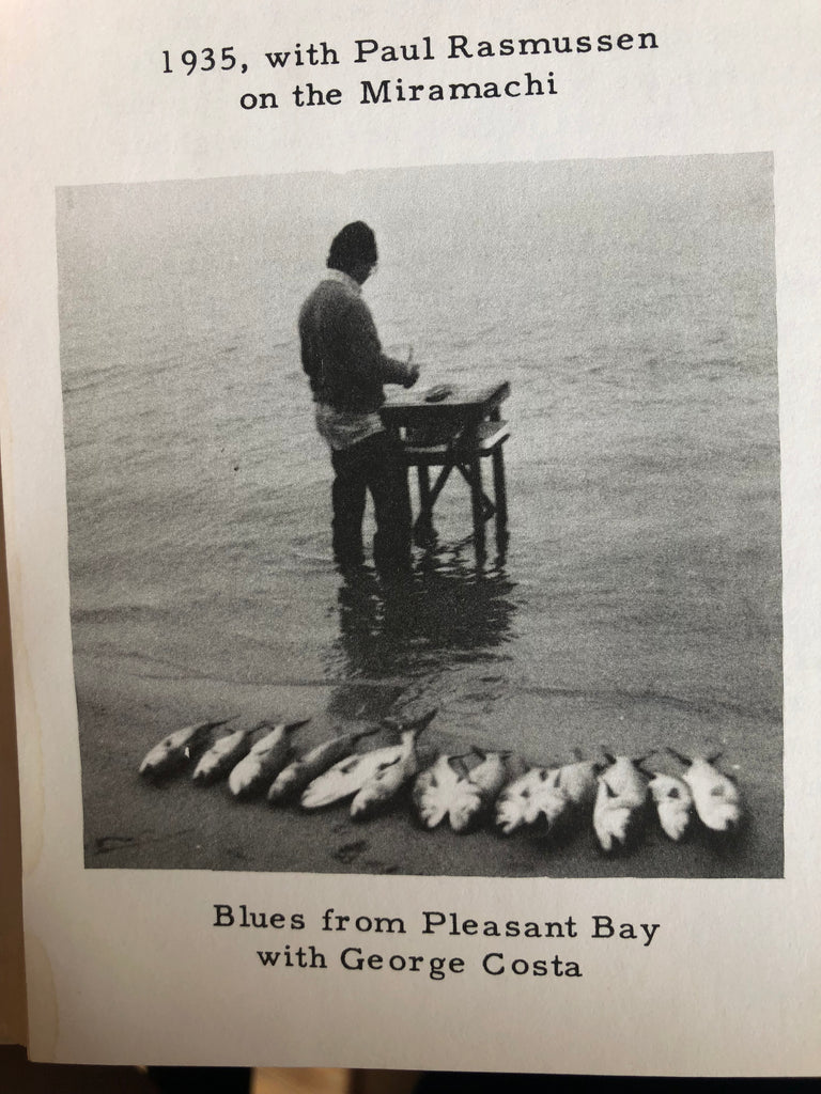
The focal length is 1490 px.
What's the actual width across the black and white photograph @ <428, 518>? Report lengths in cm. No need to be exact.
~11 cm

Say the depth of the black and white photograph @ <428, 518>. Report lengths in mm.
~196 mm

